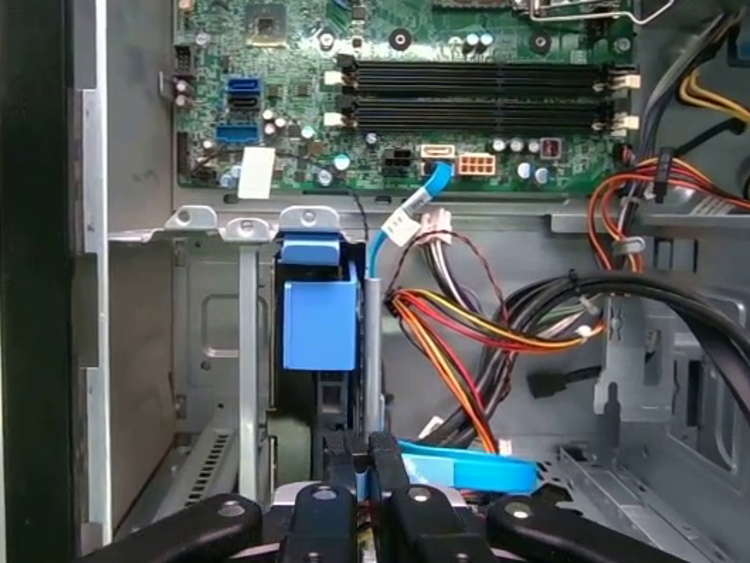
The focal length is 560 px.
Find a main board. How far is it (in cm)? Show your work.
Position in the image: (355, 34)
Opposite edges: (175, 40), (633, 43)
Apparent size = √((633 − 175)² + (43 − 40)²) = 458 px
Physical size ≈ 24.6 cm
Depth = focal length × physical size ÷ apparent size = 560 × 24.6 ÷ 458 = 30.1 cm
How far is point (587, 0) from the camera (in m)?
0.286
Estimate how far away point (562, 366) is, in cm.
32.4
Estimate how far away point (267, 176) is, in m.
0.244
